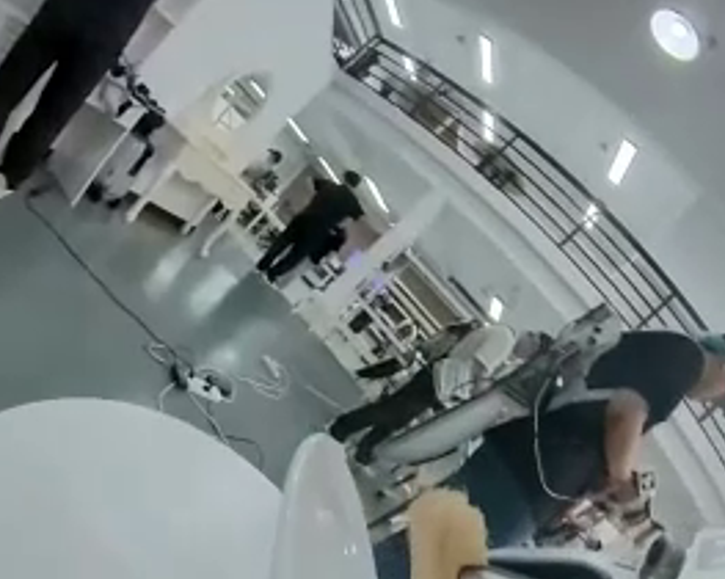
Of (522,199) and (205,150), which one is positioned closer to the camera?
(205,150)

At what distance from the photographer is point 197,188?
3661 mm

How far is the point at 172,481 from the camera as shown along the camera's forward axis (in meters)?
0.323

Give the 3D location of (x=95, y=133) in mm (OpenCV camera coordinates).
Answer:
(-1560, -1047, 2268)

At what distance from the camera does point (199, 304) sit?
2.741 m

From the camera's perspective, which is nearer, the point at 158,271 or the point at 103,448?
the point at 103,448

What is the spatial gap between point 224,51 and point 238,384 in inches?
96.13

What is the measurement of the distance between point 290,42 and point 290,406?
2.927 metres

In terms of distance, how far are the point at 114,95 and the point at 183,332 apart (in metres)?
1.366

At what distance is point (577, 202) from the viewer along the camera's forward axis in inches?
211.83

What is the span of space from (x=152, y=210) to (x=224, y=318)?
4.579 ft

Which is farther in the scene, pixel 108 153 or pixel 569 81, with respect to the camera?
pixel 569 81

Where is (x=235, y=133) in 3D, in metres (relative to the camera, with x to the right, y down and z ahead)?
(-1.075, -1.431, 3.676)

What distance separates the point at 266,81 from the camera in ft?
11.448

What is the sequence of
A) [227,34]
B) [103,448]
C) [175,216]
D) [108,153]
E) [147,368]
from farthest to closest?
[175,216], [227,34], [108,153], [147,368], [103,448]

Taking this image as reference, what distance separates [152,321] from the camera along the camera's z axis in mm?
2009

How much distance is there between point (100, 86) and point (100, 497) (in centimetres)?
237.2

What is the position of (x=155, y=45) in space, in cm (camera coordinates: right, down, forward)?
(-118.8, -159.8, 236.1)

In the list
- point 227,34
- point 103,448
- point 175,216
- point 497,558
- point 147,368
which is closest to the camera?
point 497,558

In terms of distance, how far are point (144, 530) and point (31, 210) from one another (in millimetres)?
2267

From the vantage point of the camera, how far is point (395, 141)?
18.517 feet

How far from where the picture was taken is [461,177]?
207.26 inches

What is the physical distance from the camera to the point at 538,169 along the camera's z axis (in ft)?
17.847
